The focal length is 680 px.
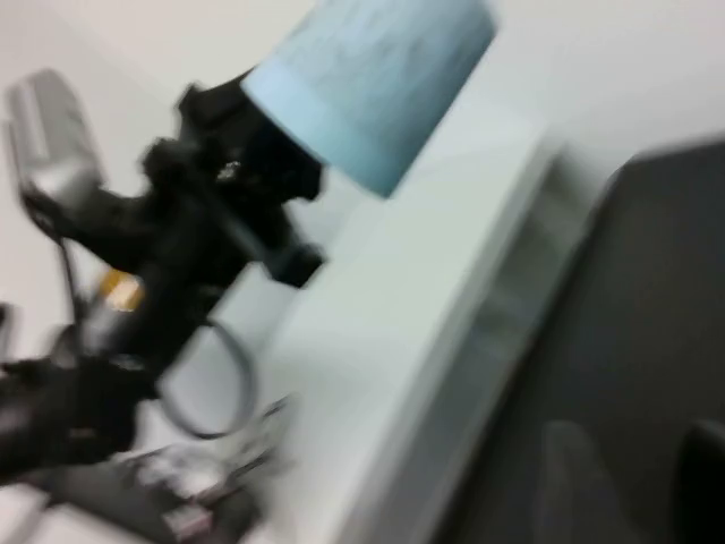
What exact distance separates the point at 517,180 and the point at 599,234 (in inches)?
7.21

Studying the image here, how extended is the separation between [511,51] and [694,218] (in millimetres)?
288

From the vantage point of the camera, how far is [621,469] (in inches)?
20.59

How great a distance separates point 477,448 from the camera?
701mm

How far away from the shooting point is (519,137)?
2.968ft

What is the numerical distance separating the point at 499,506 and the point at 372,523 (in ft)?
0.672

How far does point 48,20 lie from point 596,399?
39.31 inches

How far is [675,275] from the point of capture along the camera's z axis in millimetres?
590

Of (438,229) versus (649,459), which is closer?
(649,459)

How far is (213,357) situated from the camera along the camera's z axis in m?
1.158

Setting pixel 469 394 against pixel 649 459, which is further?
pixel 469 394

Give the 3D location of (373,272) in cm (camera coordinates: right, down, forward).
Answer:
(3.1, -1.2, 106.4)

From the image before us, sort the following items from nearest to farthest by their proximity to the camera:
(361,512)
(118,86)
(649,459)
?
(649,459)
(361,512)
(118,86)

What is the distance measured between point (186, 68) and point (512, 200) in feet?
2.010

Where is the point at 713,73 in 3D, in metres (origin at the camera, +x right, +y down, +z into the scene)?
(0.348, -0.201, 0.668)

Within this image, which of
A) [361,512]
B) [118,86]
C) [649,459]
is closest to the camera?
[649,459]

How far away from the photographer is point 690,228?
611 mm

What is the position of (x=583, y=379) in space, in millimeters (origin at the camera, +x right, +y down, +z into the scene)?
(206, 88, 614)

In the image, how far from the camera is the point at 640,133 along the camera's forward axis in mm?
785

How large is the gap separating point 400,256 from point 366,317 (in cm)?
10.6

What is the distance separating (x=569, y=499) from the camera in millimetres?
89

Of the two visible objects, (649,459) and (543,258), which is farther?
(543,258)

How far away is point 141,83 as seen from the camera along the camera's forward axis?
1178mm
